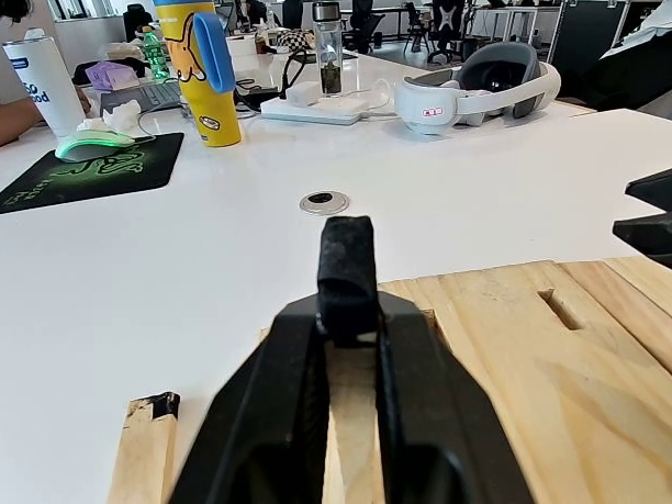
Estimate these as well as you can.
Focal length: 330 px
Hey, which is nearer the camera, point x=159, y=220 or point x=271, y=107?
Of point x=159, y=220 and point x=271, y=107, the shallower in depth is point x=159, y=220.
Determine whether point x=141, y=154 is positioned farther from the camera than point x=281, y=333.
Yes
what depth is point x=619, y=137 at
Point x=619, y=137 sits 50.5cm from the camera.
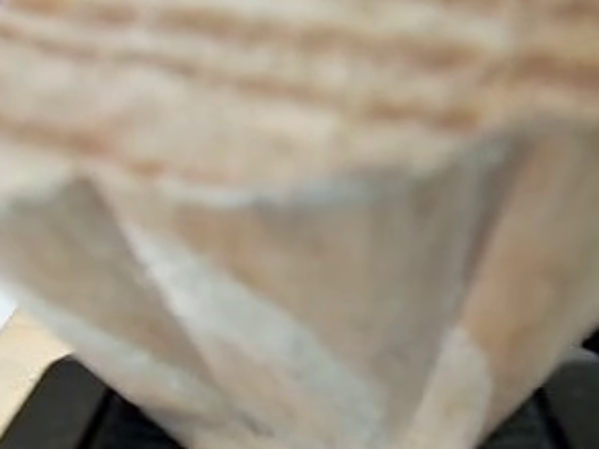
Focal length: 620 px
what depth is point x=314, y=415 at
Point x=314, y=415 sits 6.5cm from the camera.
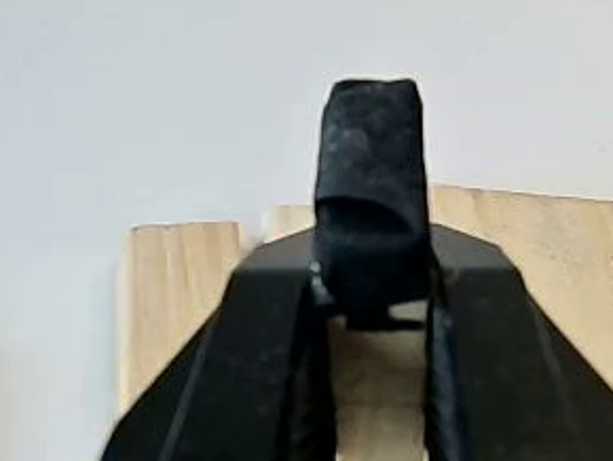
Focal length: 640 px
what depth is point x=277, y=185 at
Point x=277, y=185 sits 25.7cm from the camera.
